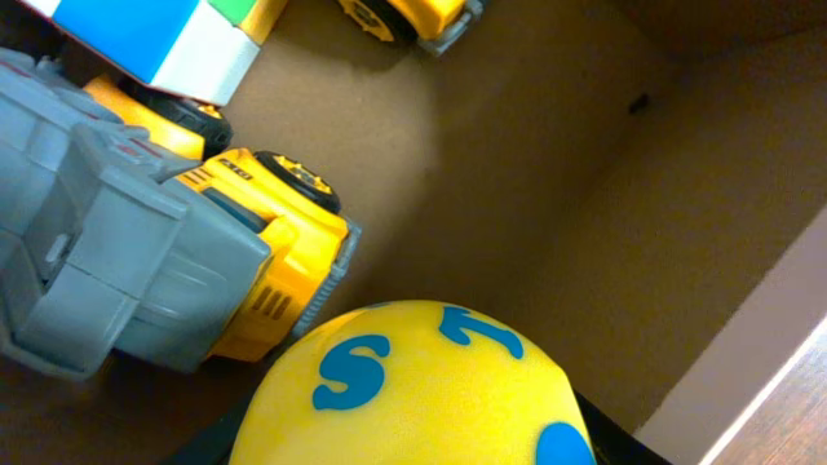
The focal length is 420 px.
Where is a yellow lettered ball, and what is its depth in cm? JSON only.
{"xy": [415, 385], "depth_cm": 6.5}
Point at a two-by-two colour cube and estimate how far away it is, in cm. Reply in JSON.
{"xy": [182, 44], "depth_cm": 10.4}
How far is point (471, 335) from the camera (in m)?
0.07
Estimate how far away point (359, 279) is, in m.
0.17
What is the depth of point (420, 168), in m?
0.16
